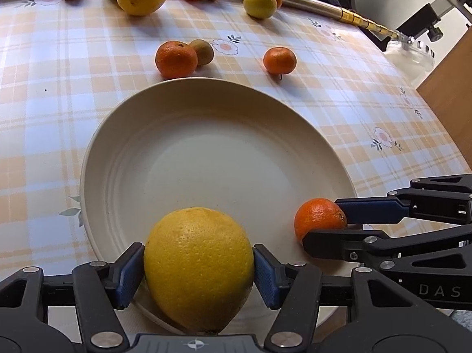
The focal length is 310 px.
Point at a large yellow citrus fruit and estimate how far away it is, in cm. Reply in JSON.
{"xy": [198, 260], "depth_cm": 11.8}
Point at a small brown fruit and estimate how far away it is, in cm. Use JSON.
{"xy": [203, 49], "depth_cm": 27.2}
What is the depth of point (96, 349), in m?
0.06
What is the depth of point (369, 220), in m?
0.19
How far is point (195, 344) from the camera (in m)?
0.06
